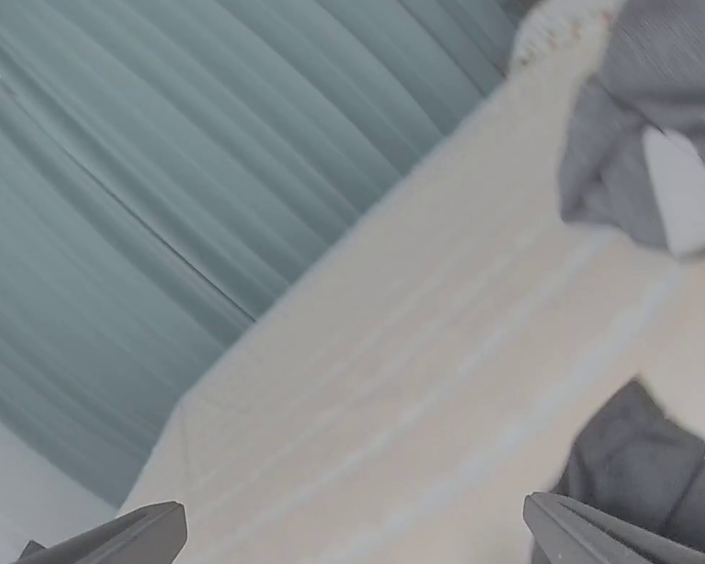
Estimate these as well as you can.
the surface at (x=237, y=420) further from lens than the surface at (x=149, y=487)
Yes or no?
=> no
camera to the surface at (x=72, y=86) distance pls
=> 111.1 cm
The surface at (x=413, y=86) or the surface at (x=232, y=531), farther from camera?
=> the surface at (x=413, y=86)
